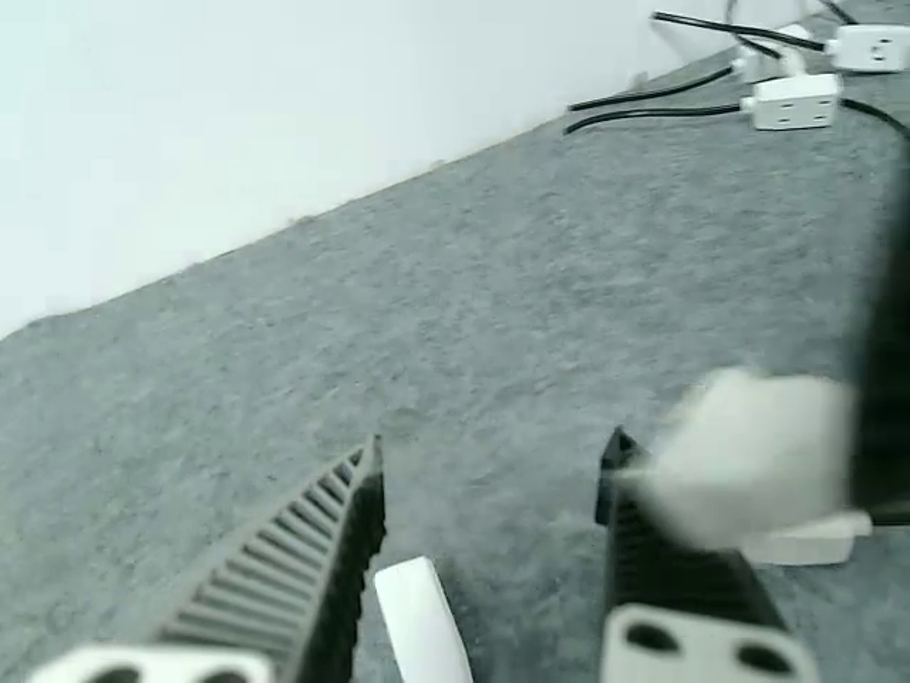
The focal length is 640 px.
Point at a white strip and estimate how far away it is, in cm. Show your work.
Location: (421, 619)
Edge pixels: (388, 638), (453, 616)
Size in pixels = sqrt((453 - 388)**2 + (638 - 616)**2) = 69 px
Actual size ~ 2.1 cm
Distance from the camera = focal length * actual size / size in pixels = 640 * 2.1 / 69 = 19.5 cm
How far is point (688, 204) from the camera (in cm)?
40.3
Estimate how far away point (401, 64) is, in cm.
43.8
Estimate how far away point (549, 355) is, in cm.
32.4
